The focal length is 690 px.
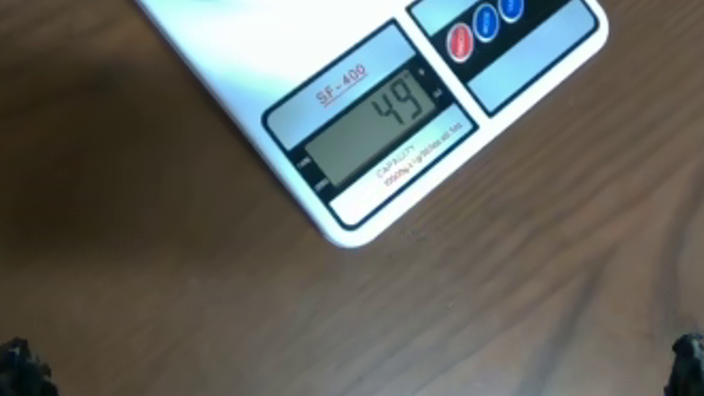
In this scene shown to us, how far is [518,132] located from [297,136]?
97 mm

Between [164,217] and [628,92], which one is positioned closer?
[164,217]

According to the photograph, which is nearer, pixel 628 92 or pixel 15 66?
pixel 15 66

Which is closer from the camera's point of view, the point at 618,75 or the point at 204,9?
the point at 204,9

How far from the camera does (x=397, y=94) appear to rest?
10.52 inches

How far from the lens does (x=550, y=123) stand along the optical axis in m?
0.294

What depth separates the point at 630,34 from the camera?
30.6cm

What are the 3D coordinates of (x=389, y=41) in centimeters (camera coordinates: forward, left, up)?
(26.8, -1.5, 6.2)

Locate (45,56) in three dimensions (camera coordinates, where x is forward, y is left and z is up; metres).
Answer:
(0.273, 0.122, 0.057)

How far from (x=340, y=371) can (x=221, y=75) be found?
0.396ft

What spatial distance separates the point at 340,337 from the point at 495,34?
0.447ft

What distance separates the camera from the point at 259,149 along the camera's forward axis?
10.07 inches

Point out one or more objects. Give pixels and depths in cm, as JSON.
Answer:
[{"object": "scale", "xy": [529, 45], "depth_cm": 28.2}]

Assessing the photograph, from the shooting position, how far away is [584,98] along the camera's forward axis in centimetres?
29.8

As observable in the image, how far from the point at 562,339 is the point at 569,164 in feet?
0.239

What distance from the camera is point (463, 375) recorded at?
272 mm

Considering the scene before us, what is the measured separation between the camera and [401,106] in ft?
0.878

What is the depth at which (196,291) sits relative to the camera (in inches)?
10.44
